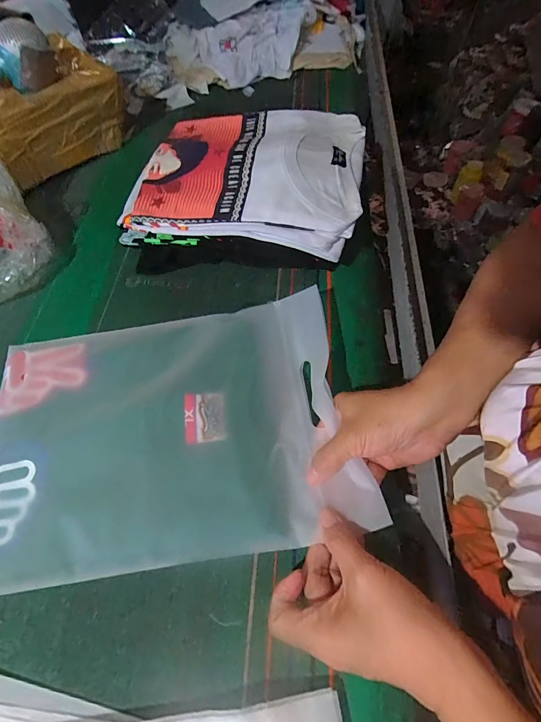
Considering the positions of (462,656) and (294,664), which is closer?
(462,656)

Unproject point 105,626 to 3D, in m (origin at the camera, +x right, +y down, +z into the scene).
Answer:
(-0.136, 0.214, 0.299)

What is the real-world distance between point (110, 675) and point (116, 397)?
0.723ft

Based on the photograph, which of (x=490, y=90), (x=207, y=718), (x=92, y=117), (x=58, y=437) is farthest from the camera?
(x=490, y=90)

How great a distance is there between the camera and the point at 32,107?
45.1 centimetres

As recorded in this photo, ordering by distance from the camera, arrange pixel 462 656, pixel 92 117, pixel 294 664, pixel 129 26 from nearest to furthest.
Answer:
pixel 462 656, pixel 294 664, pixel 92 117, pixel 129 26

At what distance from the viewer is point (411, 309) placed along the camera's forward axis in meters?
0.405

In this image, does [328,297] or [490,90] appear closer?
[328,297]

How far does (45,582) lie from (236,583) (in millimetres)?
160

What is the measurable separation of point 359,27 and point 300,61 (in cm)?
20.7

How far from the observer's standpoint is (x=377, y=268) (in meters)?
0.462

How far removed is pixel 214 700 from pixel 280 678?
0.050 meters

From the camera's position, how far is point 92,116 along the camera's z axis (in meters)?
0.512

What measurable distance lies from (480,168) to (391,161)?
4.499 ft

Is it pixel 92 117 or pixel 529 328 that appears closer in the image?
pixel 529 328

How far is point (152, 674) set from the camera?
28.6 cm

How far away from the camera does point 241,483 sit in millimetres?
331

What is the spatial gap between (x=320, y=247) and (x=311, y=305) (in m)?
0.071

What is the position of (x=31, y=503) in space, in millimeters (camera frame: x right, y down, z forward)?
(-219, 128, 321)

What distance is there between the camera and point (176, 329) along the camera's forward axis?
399mm

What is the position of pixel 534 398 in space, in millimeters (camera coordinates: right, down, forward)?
(173, 23, 255)

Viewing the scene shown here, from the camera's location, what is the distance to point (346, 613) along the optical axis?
253 mm

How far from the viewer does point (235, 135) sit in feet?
1.490
